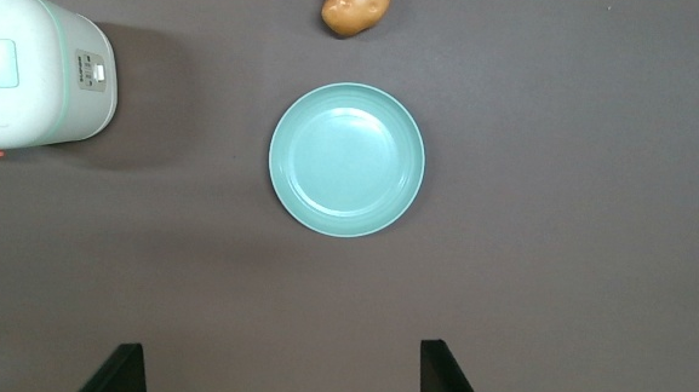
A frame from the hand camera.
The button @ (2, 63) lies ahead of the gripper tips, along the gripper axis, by 29.7 cm.
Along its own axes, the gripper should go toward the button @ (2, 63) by 28.7 cm to the left and 12.3 cm up.
